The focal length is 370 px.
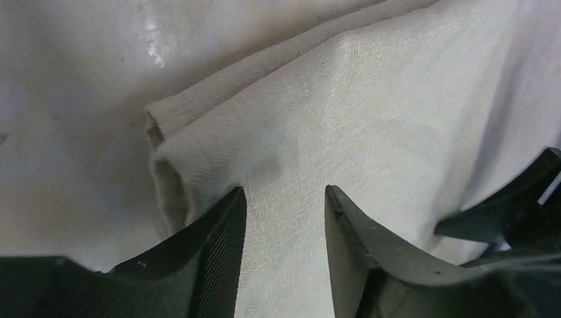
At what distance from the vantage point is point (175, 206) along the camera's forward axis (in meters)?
0.130

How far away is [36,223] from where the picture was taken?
107 millimetres

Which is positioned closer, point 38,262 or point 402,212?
point 38,262

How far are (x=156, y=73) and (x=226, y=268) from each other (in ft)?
0.199

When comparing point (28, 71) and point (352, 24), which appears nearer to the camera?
point (28, 71)

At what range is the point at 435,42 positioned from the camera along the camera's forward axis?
19.7 cm

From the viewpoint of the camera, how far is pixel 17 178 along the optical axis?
0.323 feet

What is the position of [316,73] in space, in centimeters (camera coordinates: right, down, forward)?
(1.4, -3.3, 14.4)

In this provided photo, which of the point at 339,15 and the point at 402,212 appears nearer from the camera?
the point at 339,15

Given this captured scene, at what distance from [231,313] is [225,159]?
0.049 m

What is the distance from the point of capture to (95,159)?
0.363ft

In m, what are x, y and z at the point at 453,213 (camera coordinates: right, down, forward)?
(0.170, 0.053, 0.363)

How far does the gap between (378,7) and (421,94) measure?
0.072 m

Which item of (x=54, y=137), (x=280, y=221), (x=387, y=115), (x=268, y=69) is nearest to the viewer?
(x=54, y=137)

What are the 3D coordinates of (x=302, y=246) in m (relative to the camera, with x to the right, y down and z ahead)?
(0.012, 0.046, 0.199)

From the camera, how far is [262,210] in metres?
0.162

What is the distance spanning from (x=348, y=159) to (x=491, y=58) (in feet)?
0.507

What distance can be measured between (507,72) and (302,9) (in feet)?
0.840

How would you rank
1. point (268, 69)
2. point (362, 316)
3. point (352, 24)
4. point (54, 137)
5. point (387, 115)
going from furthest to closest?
point (387, 115) > point (352, 24) > point (268, 69) > point (54, 137) > point (362, 316)

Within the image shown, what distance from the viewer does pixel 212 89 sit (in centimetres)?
12.3

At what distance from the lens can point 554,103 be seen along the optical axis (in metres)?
0.487

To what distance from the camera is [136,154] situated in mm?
118

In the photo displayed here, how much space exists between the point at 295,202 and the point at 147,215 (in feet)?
0.233
